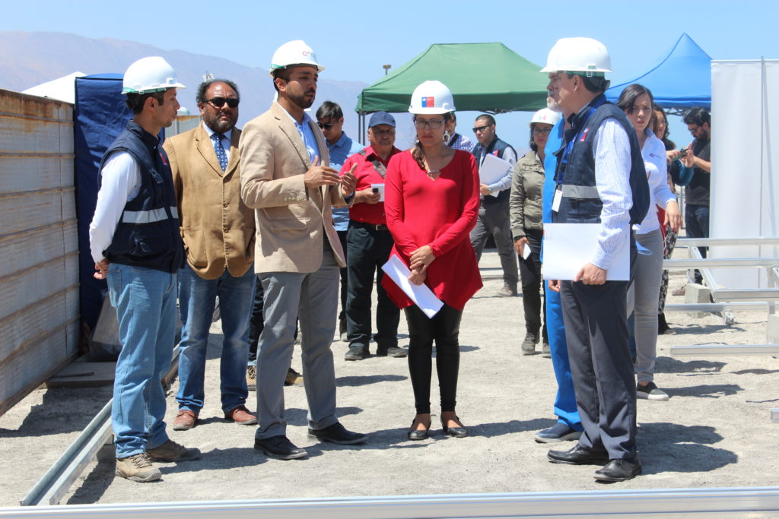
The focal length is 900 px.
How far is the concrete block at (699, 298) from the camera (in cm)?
935.9
